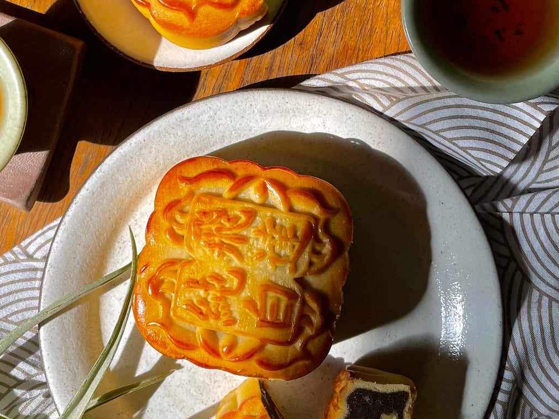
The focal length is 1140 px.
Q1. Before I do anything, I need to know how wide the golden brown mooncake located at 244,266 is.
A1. It measures about 7.9 cm.

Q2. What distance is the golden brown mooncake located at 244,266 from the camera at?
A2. Close to 41.3 cm.

